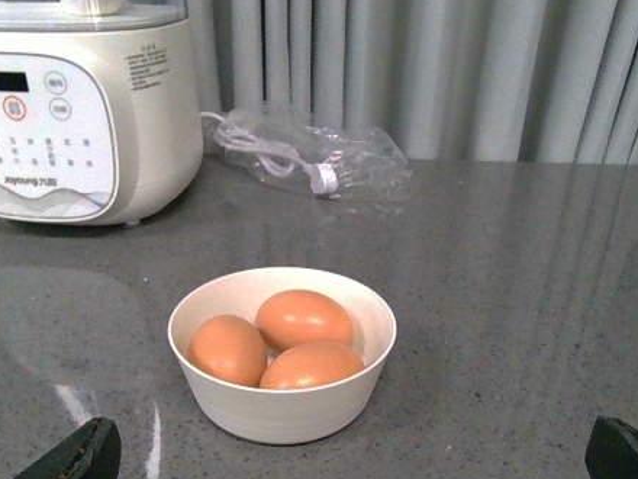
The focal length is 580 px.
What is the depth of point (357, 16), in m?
0.638
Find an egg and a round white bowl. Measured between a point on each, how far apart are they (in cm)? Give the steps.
Egg: pixel (303, 317), depth ≈ 32.4 cm
Round white bowl: pixel (282, 407), depth ≈ 26.3 cm
Gap across the image ≈ 4.1 cm
Depth gap = 32.4 − 26.3 = 6.1 cm
Straight-line distance = √(gap across the image² + depth gap²) = √(4.1² + 6.1²) = 7.3 cm
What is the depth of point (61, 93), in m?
0.429
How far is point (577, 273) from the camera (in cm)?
45.4
